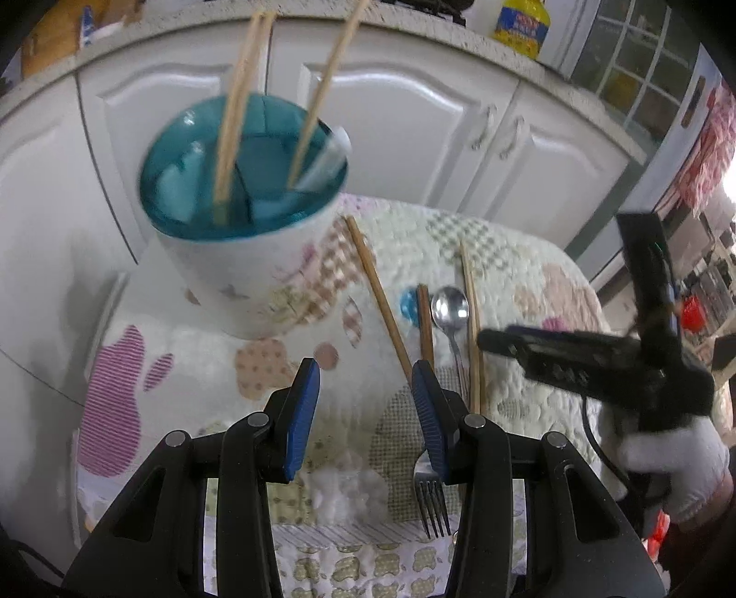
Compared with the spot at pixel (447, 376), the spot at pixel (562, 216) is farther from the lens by 42.0 cm.
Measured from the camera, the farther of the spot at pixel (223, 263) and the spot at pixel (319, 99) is the spot at pixel (319, 99).
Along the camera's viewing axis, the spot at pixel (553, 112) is 38.5 cm out.
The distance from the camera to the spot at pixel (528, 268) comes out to 31.9 cm.
